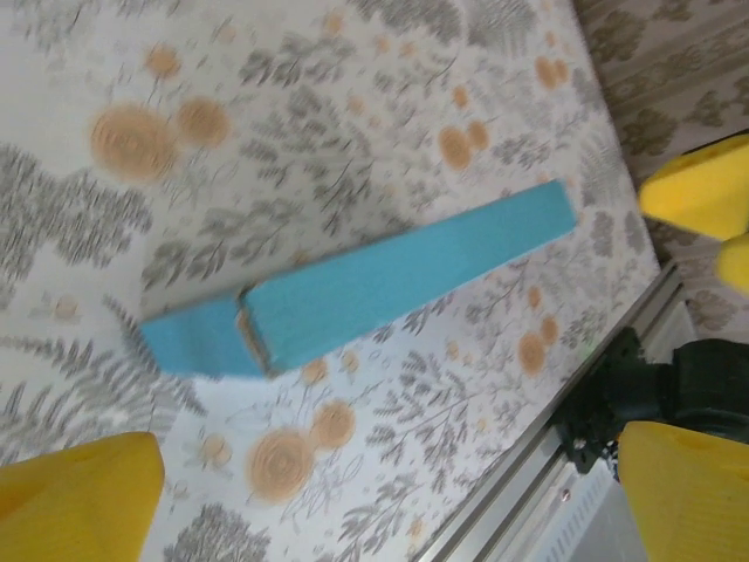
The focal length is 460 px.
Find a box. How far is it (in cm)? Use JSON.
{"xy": [386, 287], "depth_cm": 15.9}
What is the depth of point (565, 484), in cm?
43.0
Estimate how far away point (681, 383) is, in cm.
40.4
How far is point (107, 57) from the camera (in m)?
0.237
